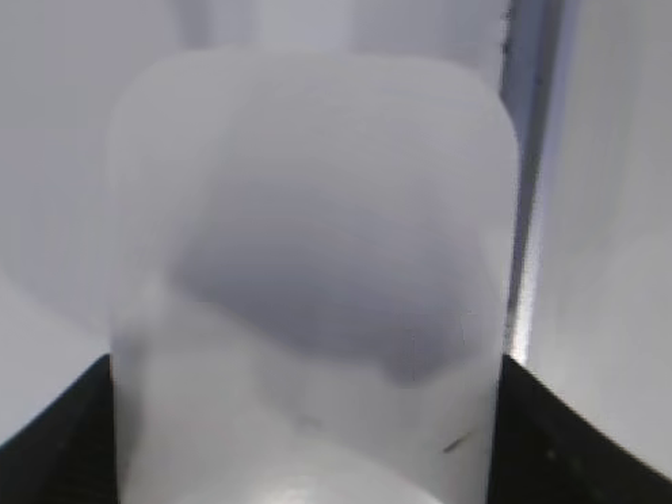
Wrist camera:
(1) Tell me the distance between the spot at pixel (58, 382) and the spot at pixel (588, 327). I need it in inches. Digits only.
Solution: 6.8
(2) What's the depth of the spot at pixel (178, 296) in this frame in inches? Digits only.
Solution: 4.1
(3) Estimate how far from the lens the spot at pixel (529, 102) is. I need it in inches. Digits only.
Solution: 7.8
